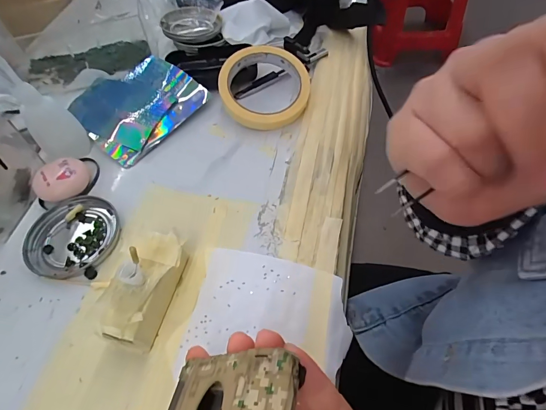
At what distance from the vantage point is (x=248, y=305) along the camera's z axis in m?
0.260

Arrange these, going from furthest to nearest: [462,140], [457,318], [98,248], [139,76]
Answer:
[139,76] → [98,248] → [457,318] → [462,140]

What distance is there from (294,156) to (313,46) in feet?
0.646

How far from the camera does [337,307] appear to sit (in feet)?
0.843

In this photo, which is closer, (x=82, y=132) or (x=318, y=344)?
(x=318, y=344)

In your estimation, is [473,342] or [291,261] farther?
[291,261]

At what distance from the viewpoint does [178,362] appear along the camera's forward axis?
24.1cm

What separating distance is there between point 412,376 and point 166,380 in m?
0.188

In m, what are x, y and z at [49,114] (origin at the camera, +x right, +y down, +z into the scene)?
(-0.217, -0.088, 0.332)

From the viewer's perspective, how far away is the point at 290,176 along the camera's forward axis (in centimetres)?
32.6

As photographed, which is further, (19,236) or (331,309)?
(19,236)

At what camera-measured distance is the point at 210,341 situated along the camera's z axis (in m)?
0.247

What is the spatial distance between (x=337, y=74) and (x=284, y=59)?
68mm

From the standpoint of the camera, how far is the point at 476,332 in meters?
0.227

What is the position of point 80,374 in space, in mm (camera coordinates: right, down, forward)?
(-137, 120, 242)

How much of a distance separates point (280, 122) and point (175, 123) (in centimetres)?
11.4

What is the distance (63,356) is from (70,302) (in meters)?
0.041

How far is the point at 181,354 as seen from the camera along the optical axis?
9.61 inches

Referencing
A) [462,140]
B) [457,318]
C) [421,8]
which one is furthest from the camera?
[421,8]

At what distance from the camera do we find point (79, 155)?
36.6cm

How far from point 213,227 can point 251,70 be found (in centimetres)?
20.1

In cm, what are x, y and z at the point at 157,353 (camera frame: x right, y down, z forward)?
(-8.4, 10.8, 24.8)

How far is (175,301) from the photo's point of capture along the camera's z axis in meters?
0.266
